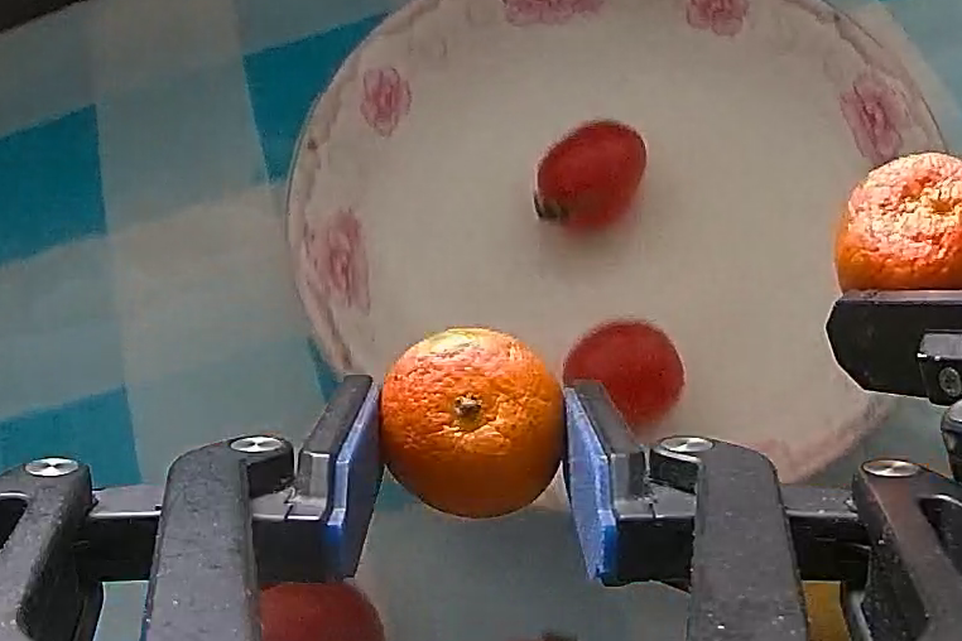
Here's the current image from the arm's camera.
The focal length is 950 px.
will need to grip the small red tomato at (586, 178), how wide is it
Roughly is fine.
29 millimeters.
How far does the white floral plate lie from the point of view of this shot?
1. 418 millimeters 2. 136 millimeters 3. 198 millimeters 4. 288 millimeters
4.
